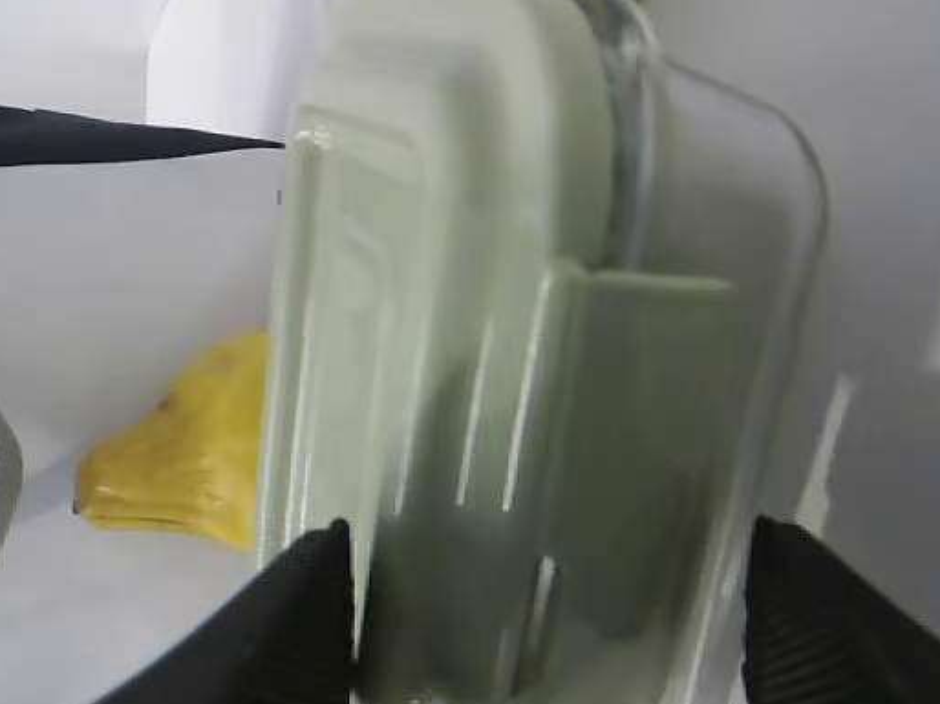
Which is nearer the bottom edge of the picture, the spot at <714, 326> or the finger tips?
The finger tips are closer to the bottom edge than the spot at <714, 326>.
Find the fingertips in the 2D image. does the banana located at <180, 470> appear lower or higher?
In the 2D image, the banana located at <180, 470> appears higher than the fingertips.
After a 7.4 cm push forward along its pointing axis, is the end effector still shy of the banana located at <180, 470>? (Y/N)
Y
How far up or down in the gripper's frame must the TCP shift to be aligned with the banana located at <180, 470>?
Shift 5.7 cm down.
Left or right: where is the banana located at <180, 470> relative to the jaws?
From what I can see, left.
